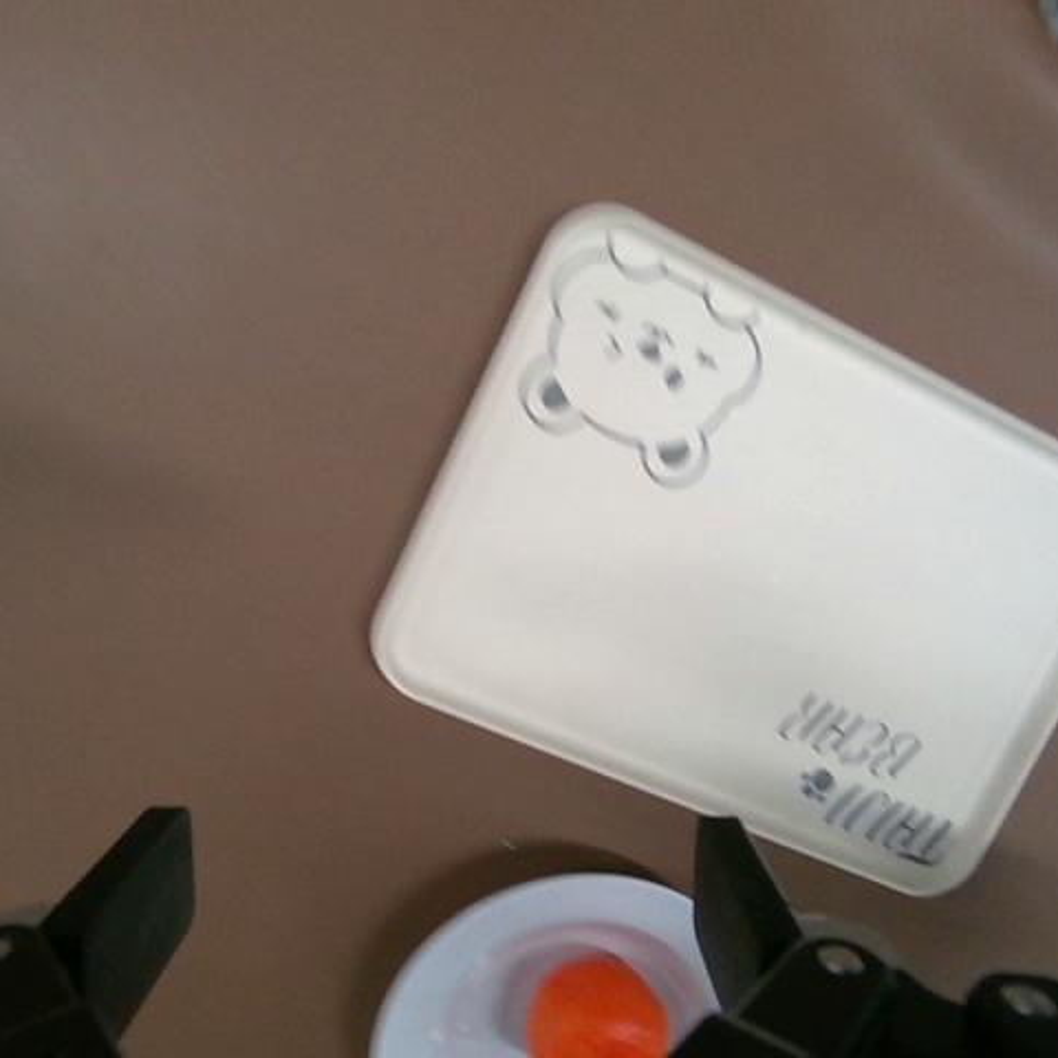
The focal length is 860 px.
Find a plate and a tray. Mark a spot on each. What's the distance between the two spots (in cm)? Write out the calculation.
Plate: pixel (446, 995), depth ≈ 46.0 cm
Tray: pixel (757, 576), depth ≈ 46.0 cm
Offset in the image plane ≈ 28.2 cm
Depth offset = 46.0 - 46.0 = 0.0 cm
Distance = √(offset in the image plane² + depth offset²) = √(28.2² + 0.0²) = 28.2 cm
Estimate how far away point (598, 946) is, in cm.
47.1
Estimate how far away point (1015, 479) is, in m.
0.469
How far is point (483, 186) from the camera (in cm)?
41.8
